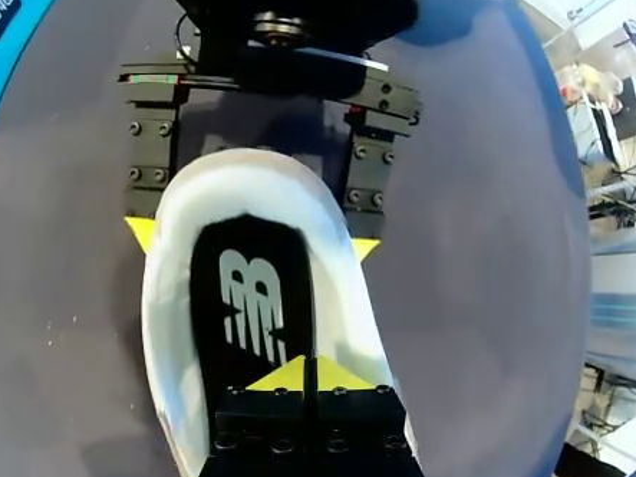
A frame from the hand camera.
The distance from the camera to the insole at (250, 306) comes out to 5.1 inches.
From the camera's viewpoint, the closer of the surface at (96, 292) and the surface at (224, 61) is the surface at (224, 61).
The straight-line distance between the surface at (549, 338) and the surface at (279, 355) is 10.7 inches.
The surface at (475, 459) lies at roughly 7.9 inches from the camera.
